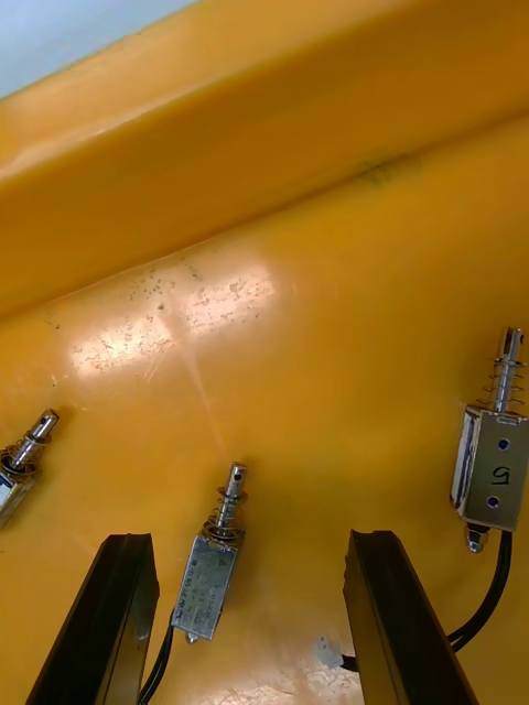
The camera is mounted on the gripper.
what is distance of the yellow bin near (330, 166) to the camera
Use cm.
11.7
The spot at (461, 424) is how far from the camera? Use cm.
12.8
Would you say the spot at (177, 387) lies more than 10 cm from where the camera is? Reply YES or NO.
YES.
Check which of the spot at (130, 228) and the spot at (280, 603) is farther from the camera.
spot at (280, 603)
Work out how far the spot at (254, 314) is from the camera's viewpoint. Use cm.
13.7
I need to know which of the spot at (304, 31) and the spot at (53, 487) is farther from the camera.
spot at (53, 487)
